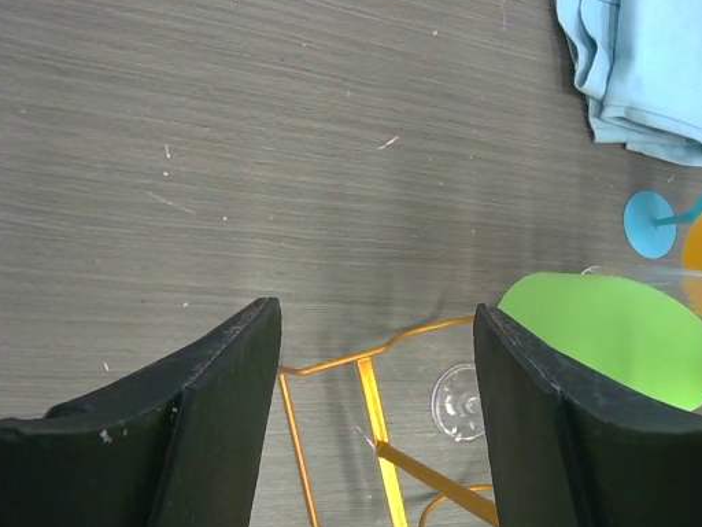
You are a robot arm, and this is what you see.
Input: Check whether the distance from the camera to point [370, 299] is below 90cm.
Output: yes
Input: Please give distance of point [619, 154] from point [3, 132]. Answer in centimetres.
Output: 56.5cm
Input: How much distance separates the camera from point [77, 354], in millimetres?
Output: 395mm
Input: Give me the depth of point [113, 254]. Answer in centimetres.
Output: 40.7cm
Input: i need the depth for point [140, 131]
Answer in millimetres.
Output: 419mm
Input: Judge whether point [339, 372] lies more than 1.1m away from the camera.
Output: no
